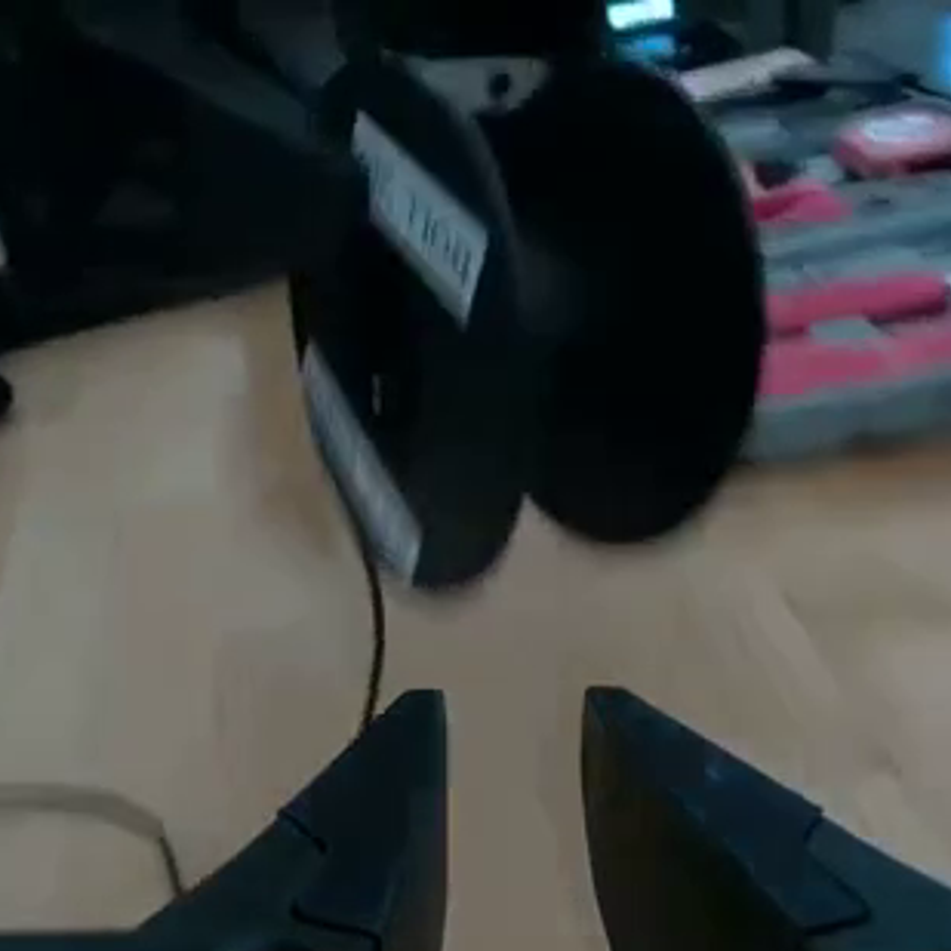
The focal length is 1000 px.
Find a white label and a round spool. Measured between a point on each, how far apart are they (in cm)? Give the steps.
White label: at (441, 241), depth ≈ 11.1 cm
Round spool: at (420, 352), depth ≈ 11.9 cm
Offset in the image plane ≈ 1.1 cm
Depth offset = 11.9 − 11.1 = 0.8 cm
Straight-line distance = √(offset in the image plane² + depth offset²) = √(1.1² + 0.8²) = 1.4 cm
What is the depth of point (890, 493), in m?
0.321
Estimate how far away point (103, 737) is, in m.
0.306
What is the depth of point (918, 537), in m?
0.304
